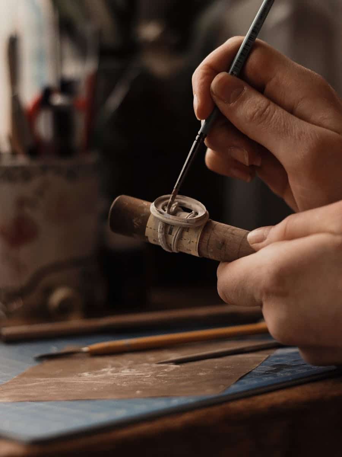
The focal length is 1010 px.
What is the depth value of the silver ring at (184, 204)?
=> 53.6 cm.
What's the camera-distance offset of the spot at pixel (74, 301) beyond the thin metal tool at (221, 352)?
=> 19.3 cm.
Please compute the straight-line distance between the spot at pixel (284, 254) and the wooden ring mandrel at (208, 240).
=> 5.8 cm.
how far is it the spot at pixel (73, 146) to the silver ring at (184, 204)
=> 25.1 cm.
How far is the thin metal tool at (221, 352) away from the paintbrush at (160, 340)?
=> 4.9 cm.
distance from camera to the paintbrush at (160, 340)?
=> 59.6 cm.
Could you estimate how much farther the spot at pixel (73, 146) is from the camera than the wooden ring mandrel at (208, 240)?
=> 24.5 cm.
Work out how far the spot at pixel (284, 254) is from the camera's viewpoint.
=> 47.8 cm.
